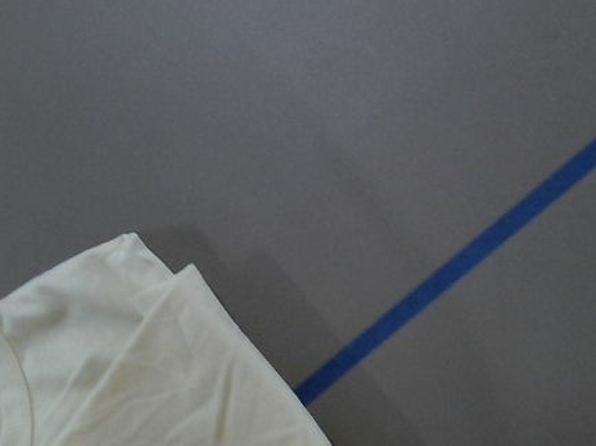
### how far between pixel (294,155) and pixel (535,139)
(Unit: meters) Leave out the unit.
0.113

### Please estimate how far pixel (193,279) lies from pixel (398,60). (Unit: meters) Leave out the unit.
0.144

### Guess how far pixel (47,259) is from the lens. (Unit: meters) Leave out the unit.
0.336

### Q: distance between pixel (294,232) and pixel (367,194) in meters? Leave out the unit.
0.040

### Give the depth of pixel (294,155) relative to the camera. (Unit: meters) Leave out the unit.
0.318

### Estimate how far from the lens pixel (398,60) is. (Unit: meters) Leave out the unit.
0.312

